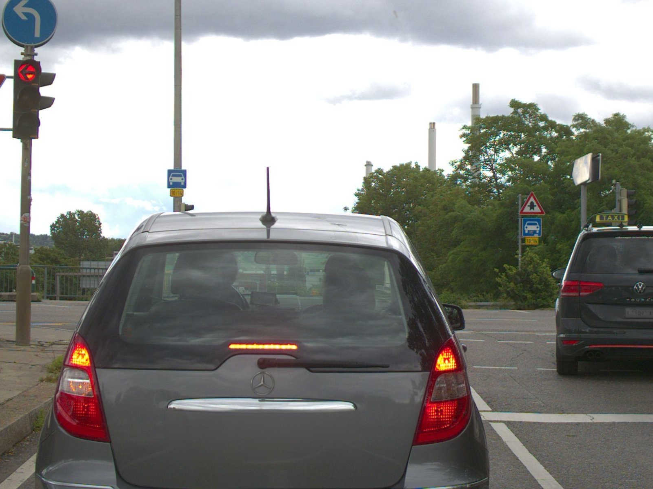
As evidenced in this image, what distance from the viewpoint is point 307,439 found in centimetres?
509

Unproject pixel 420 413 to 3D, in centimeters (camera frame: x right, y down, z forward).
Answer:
(34, 61, 511)

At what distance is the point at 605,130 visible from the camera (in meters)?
60.3

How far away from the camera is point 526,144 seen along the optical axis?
72592 millimetres

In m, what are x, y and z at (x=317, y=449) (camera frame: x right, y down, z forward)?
(-0.03, 0.74, 5.08)

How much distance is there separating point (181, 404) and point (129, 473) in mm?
311

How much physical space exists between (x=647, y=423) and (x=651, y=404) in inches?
53.9

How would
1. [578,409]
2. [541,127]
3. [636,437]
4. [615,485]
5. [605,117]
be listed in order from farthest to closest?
[541,127], [605,117], [578,409], [636,437], [615,485]

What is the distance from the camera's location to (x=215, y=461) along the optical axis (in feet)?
17.1

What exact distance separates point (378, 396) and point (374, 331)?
1.70 ft

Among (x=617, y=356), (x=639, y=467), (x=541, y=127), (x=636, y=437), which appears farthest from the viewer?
(x=541, y=127)

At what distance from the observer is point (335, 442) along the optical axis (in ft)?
16.5

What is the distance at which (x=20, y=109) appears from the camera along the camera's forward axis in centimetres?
1572

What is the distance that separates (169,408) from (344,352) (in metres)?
0.78

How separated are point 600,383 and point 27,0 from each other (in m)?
7.38

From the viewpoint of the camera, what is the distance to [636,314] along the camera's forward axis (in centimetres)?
1395

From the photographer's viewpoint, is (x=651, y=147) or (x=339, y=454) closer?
(x=339, y=454)

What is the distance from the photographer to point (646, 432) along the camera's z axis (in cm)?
1056

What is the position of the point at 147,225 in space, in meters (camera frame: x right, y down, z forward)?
(-0.69, -0.07, 5.35)

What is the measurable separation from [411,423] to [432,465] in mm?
172

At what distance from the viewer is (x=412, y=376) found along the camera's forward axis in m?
5.20

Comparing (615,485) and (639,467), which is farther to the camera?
(639,467)

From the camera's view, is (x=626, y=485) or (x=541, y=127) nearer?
(x=626, y=485)
